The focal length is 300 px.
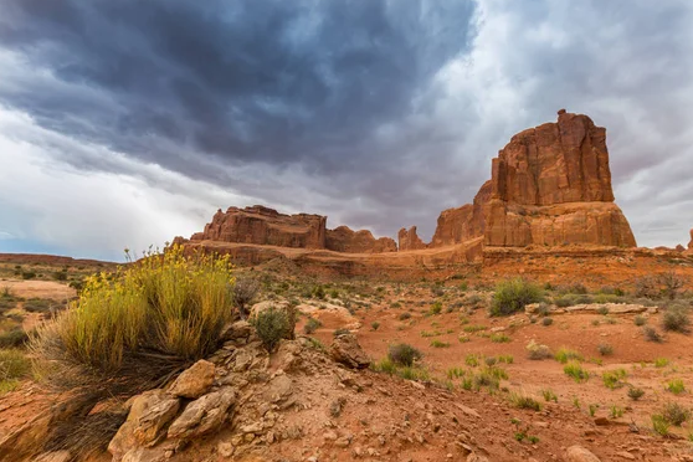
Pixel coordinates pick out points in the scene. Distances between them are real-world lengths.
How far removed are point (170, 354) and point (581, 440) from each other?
227 inches

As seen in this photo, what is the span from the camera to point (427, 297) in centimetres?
2813

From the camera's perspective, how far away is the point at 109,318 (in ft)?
11.7

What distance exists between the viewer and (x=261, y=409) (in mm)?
3199

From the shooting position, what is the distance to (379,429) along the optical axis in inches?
127

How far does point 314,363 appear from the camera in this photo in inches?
175

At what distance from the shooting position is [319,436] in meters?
3.02

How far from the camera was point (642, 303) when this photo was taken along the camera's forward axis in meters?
15.1

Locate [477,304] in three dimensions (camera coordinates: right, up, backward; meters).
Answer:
(8.49, -4.83, -19.28)

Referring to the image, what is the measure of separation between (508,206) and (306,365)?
211 feet

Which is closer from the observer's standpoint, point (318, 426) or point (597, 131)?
point (318, 426)

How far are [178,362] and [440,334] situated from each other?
1310 cm

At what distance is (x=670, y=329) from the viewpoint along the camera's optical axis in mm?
10764

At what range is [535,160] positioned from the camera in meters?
64.7

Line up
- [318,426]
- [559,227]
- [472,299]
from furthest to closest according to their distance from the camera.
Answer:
[559,227] → [472,299] → [318,426]

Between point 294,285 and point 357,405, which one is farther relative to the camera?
point 294,285

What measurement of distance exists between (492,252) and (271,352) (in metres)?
54.2

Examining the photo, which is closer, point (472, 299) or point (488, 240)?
point (472, 299)

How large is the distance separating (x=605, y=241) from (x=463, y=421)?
61587 millimetres

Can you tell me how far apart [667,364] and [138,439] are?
40.9 ft

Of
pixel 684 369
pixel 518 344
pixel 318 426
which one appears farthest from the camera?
pixel 518 344

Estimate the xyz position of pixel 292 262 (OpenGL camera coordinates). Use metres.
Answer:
(-14.19, -8.59, -79.70)

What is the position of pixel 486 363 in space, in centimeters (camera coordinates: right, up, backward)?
(454, -431, -963)
